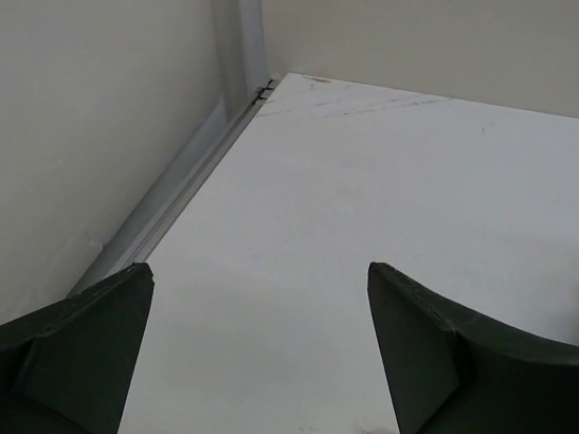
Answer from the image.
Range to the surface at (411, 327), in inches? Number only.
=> 4.1
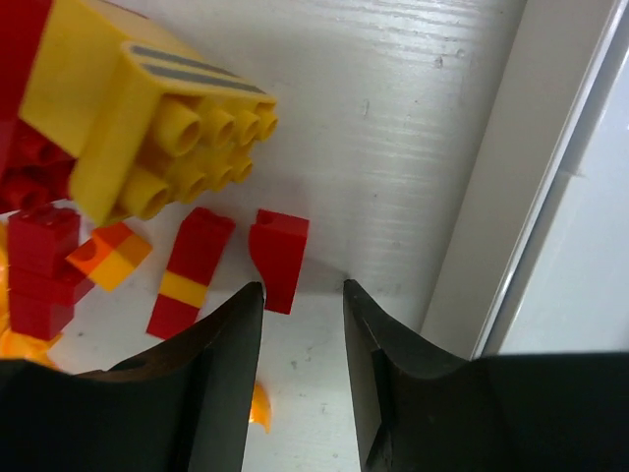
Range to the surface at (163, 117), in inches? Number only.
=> 2.8
